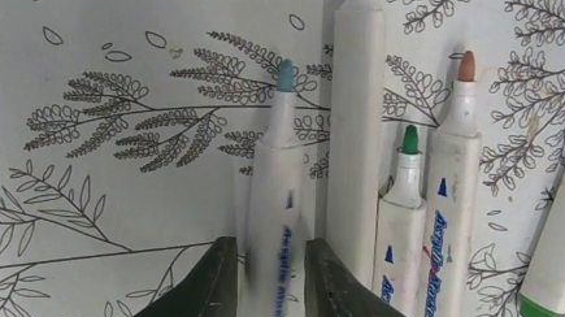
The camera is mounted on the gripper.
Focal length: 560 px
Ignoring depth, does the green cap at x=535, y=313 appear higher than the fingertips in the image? no
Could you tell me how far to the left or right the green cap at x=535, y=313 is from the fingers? 7 cm right
